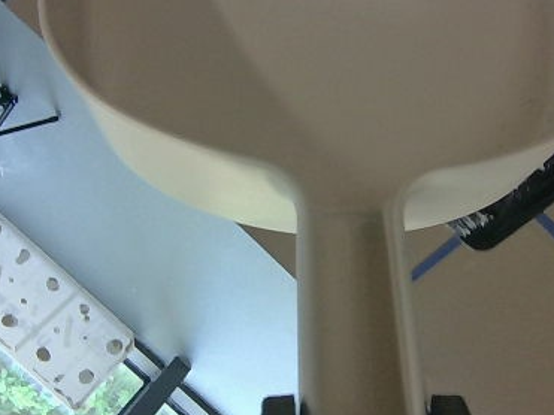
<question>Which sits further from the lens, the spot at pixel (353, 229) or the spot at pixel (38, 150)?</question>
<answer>The spot at pixel (38, 150).</answer>
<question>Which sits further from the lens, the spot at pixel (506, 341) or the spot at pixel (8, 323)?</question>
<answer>The spot at pixel (8, 323).</answer>
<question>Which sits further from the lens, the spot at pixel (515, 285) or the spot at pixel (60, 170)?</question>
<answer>The spot at pixel (60, 170).</answer>
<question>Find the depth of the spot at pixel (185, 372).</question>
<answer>2.38 meters.</answer>
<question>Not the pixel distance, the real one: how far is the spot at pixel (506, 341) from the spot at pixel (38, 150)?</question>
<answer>1.90 meters.</answer>
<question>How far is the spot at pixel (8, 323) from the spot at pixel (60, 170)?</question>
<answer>0.53 meters.</answer>
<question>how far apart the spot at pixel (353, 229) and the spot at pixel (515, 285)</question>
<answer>0.47 meters.</answer>
